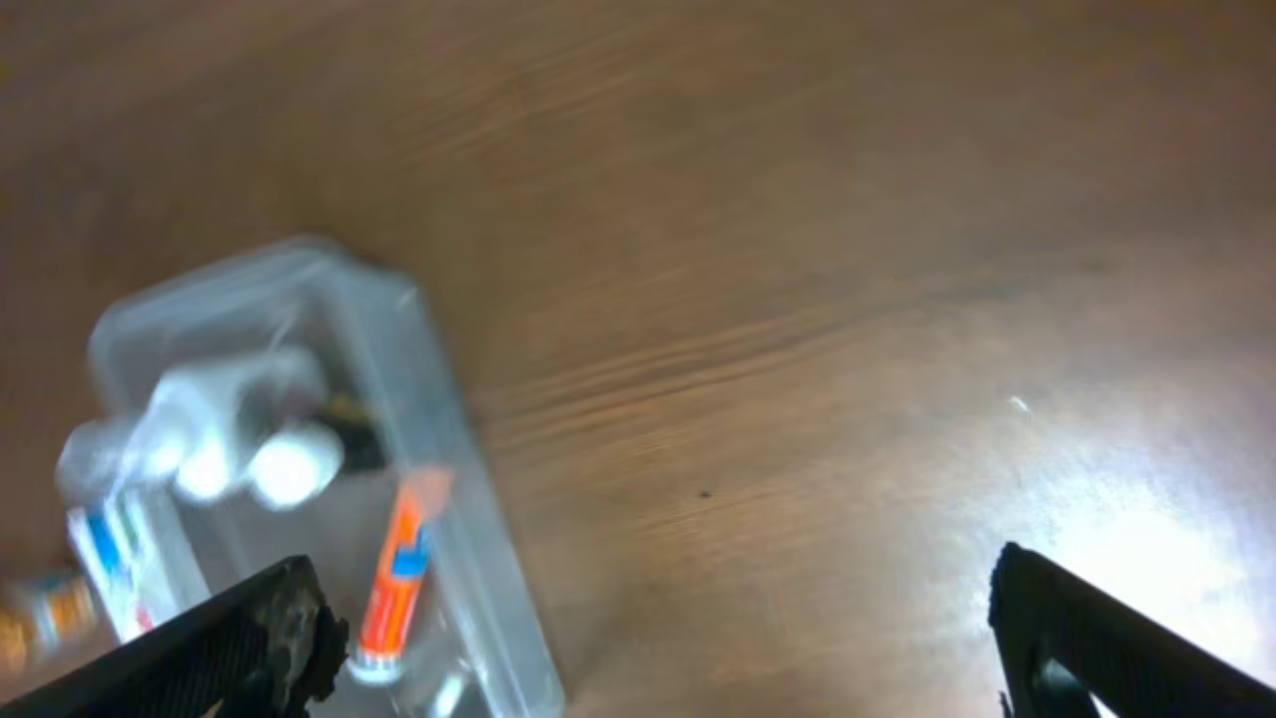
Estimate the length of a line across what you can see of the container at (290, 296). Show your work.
True span ≈ 21.6 cm
Edge pixels: (165, 567), (479, 457)
Span in pixels = sqrt((479 - 165)^2 + (567 - 457)^2) = 333 px
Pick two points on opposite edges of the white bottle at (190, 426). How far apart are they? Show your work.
True span ≈ 6.1 cm
Edge pixels: (161, 380), (231, 491)
Span in pixels = sqrt((231 - 161)^2 + (491 - 380)^2) = 131 px
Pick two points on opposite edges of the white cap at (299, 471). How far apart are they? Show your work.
True span ≈ 3.4 cm
Edge pixels: (277, 432), (313, 496)
Span in pixels = sqrt((313 - 277)^2 + (496 - 432)^2) = 73 px
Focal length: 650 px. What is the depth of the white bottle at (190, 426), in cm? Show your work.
Depth = focal length * true span / span in pixels = 650 * 6.1 / 131 = 30.3 cm
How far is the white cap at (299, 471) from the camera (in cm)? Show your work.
Depth = focal length * true span / span in pixels = 650 * 3.4 / 73 = 30.3 cm
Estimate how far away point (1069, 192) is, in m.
0.340
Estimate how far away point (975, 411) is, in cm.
35.9
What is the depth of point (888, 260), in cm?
35.4
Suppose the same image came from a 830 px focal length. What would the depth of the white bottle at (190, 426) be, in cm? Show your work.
Depth = focal length * true span / span in pixels = 830 * 6.1 / 131 = 38.6 cm
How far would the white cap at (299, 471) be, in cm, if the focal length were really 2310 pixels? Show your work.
Depth = focal length * true span / span in pixels = 2310 * 3.4 / 73 = 107.6 cm
